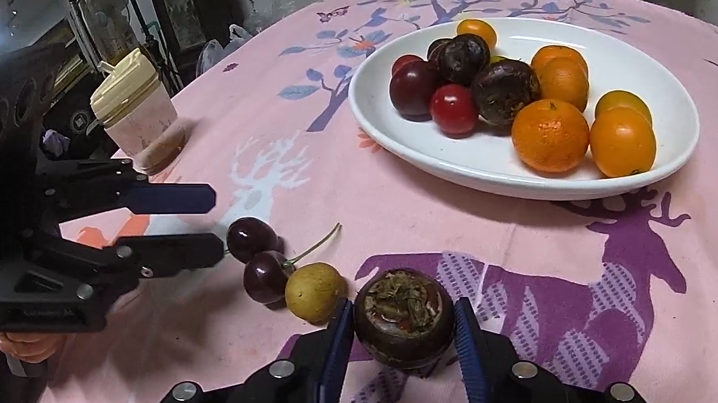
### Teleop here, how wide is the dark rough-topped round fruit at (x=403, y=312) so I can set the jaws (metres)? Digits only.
0.035

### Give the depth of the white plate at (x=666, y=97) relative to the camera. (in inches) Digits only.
7.2

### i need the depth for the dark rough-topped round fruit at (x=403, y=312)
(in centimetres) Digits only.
10.9

